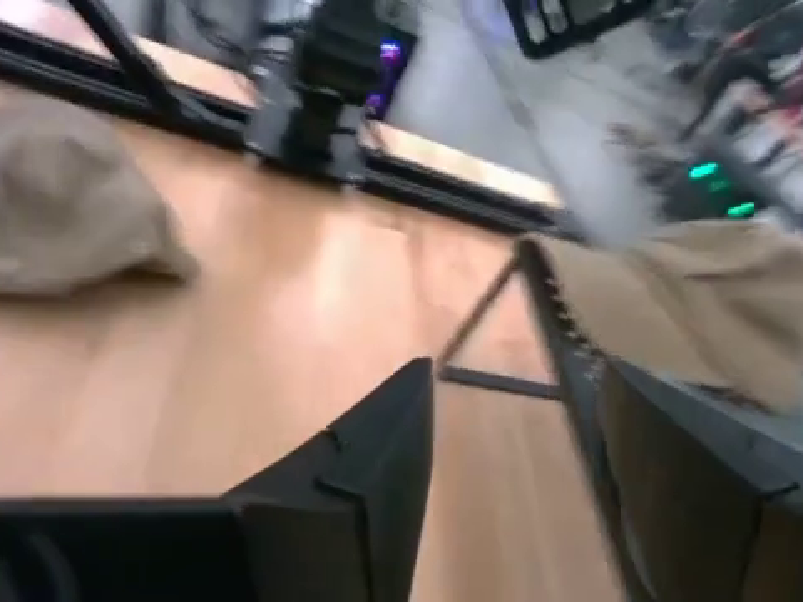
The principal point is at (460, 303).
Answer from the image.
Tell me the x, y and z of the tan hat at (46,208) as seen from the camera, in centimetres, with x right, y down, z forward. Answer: (-27.4, -6.1, 35.3)
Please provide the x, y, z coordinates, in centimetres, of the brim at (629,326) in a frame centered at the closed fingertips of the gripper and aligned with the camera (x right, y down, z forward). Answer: (9.6, -0.2, 22.7)
